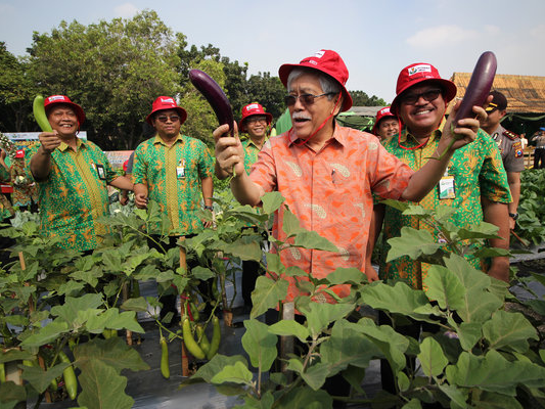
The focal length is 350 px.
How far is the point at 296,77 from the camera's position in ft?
5.21

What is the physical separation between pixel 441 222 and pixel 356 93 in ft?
249

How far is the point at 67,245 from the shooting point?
2953 mm

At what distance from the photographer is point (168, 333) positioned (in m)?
2.86

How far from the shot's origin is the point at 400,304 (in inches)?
31.8

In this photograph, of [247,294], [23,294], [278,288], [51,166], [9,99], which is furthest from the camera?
[9,99]

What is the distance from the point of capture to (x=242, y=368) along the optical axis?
74 cm

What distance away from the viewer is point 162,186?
133 inches

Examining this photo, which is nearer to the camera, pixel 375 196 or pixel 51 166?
pixel 375 196

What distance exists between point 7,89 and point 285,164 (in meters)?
30.8

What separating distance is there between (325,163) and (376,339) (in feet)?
3.43

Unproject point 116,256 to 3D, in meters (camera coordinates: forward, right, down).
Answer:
(1.95, -0.86, 0.28)

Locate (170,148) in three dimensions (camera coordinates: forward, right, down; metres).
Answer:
(3.46, -1.00, -0.55)

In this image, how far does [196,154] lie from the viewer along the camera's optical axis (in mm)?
3522

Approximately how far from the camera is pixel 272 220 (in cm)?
132

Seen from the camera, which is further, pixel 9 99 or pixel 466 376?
pixel 9 99

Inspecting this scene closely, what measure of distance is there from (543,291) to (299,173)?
10.3 feet

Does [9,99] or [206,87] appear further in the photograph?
[9,99]

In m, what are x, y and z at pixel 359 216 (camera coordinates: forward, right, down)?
(1.58, 0.39, 0.05)

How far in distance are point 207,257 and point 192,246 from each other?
420 mm

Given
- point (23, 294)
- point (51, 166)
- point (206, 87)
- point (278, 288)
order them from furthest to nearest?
point (51, 166) > point (23, 294) > point (206, 87) > point (278, 288)

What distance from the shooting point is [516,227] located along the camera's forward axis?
192 inches

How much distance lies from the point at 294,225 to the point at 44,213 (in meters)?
2.84
